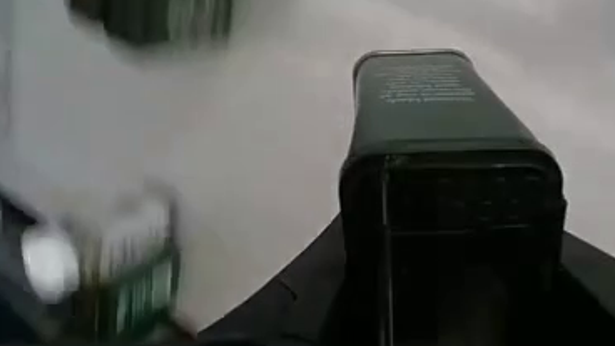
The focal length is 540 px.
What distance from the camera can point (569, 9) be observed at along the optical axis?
0.271m

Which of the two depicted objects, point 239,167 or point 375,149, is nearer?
point 375,149

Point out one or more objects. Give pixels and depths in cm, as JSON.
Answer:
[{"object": "black box", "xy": [448, 111], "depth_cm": 8.5}]

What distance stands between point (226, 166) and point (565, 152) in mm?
261

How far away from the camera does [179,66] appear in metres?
0.438

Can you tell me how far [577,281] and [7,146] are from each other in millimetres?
640

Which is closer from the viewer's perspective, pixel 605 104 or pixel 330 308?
pixel 330 308

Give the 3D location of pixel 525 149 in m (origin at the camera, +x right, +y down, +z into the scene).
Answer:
(0.029, -0.003, 0.068)

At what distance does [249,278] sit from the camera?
1.565ft

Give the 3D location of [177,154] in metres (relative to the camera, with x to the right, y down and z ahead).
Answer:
(-0.106, -0.016, 0.473)

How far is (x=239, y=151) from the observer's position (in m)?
0.434

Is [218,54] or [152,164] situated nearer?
[218,54]

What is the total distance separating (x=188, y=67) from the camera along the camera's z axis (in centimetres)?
43.4

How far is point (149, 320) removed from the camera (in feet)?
1.689

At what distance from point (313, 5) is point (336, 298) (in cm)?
31.2

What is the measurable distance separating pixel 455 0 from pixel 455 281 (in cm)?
26.7

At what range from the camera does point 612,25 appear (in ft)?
0.859

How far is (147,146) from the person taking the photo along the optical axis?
490 millimetres
